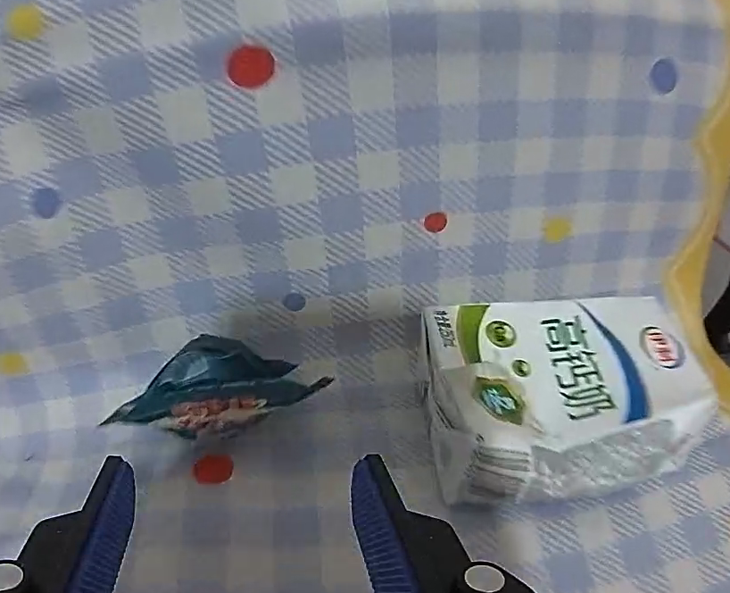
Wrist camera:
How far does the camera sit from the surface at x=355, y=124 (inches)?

7.0

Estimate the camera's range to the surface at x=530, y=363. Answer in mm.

194

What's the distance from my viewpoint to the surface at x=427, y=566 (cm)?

8.3

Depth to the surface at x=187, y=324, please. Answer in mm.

214

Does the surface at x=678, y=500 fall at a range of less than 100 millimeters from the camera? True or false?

false

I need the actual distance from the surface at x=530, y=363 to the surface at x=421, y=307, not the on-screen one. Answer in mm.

55

